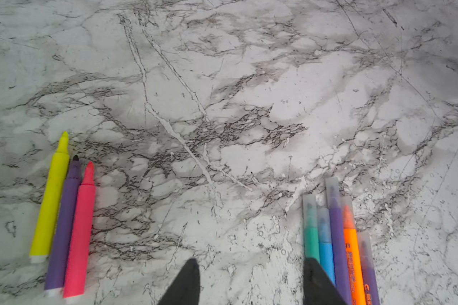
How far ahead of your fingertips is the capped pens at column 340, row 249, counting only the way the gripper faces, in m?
0.120
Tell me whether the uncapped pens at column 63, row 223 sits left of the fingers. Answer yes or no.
Yes
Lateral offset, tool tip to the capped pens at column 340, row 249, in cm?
10.1 to the right
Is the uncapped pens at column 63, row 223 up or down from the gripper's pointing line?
down
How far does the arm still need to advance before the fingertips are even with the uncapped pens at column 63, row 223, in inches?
4.2
